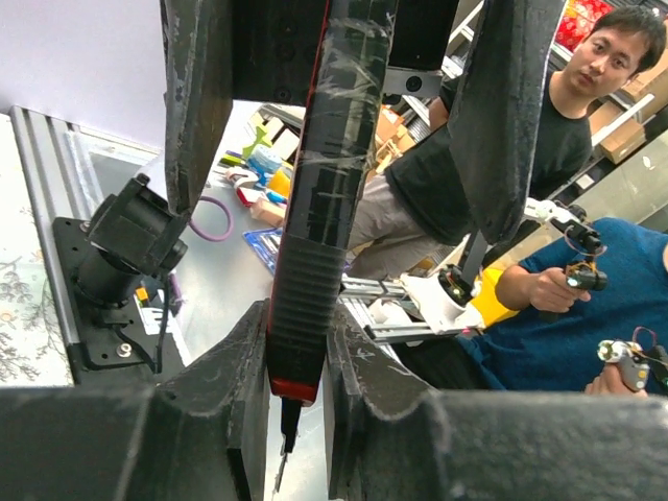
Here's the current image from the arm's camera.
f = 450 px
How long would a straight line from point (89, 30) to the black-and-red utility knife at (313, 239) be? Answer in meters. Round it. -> 0.64
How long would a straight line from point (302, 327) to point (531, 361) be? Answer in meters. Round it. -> 1.05
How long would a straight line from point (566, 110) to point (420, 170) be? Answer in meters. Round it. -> 0.48
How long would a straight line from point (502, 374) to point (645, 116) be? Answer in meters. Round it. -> 3.14
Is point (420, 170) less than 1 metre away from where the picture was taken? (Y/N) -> N
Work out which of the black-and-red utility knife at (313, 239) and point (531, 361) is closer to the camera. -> black-and-red utility knife at (313, 239)
